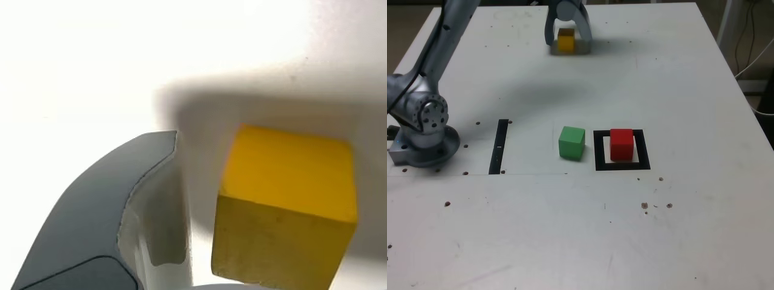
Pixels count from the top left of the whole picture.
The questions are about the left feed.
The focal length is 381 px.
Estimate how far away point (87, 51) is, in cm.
14.4
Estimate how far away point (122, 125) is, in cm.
16.1
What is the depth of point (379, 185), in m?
0.141
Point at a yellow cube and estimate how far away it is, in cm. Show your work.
Location: (283, 207)
Endpoints: (218, 199), (356, 223)
Span in the image = √((356 - 218)² + (223 - 199)²) = 140 px
Real span ≈ 3.9 cm
Distance = focal length · real span / span in the image = 381 · 3.9 / 140 = 10.6 cm
